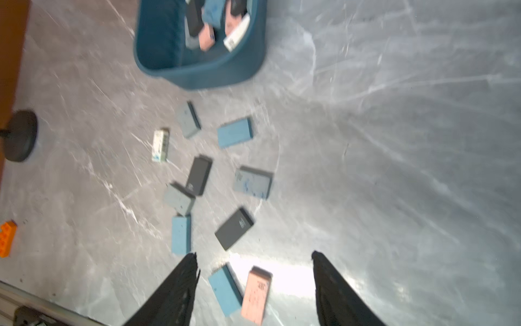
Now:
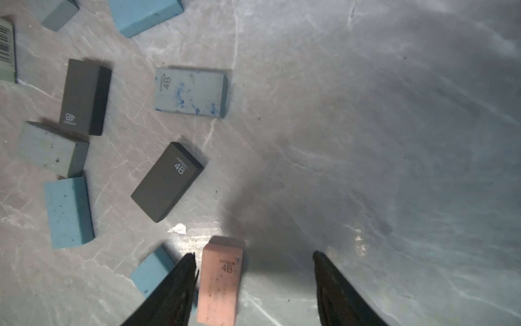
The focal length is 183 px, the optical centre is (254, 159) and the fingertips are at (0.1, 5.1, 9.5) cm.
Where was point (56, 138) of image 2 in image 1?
[182, 195]
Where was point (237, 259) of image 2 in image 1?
[267, 282]
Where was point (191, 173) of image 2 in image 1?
[247, 227]
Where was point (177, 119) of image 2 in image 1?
[243, 194]
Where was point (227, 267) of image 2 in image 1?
[261, 286]
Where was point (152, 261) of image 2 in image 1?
[221, 273]
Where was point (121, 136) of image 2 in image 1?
[212, 198]
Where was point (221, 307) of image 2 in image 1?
[255, 310]
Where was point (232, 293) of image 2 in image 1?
[262, 303]
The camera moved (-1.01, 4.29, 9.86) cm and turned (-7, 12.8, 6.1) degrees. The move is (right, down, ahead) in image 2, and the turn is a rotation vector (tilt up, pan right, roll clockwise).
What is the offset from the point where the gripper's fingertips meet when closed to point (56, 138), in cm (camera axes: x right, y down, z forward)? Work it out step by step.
In image 1: (182, 195)
Lens distortion: small
Corrected for the turn = (182, 195) rotated by (7, -12.8, -6.1) degrees = (135, 186)
Disparity in x = 135 − 56 = 79 px
Pixels from centre = 135 − 254 = -119 px
Depth = (focal length × move right − pixels from centre × move ahead) / disparity = (183 × (-1.01) − (-119) × 9.86) / 79 = (-184.83 − (-1173.34)) / 79 = 988.51 / 79 = 12.5 cm
Right of the camera ≈ -13.6 cm
Down from the camera ≈ -1.3 cm
From the fingertips = (right, down, depth) − fingertips = (-13.6, -1.3, 12.5) − (0.1, 5.1, 9.5) = (-13.7, -6.4, 3.0) cm
If I closed now, would that point be between the fingertips? no
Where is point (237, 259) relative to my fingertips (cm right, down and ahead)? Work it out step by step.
In image 1: (267, 282)
Lens distortion: small
Corrected for the turn = (267, 282) rotated by (7, -12.8, -6.1) degrees = (238, 252)
Disparity in y = 252 − 259 = -7 px, too small to triangulate
Depth ≈ 11.3 cm
Right of the camera ≈ -1.1 cm
Down from the camera ≈ 5.8 cm
From the fingertips = (right, down, depth) − fingertips = (-1.1, 5.8, 11.3) − (0.1, 5.1, 9.5) = (-1.2, 0.7, 1.8) cm
If I closed now, would that point be between the fingertips? maybe
